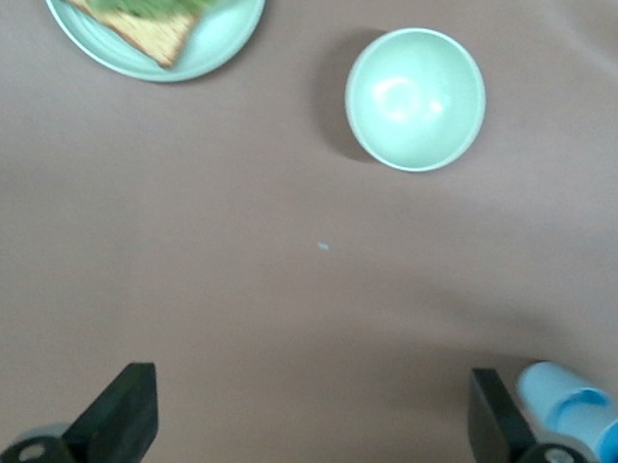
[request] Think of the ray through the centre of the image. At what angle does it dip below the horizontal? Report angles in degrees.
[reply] 77 deg.
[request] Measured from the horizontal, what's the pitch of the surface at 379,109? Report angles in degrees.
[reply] 12 deg.
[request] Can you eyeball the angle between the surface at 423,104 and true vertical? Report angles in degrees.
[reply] 80 deg.
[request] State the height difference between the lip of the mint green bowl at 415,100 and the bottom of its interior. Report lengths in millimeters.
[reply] 32 millimeters.
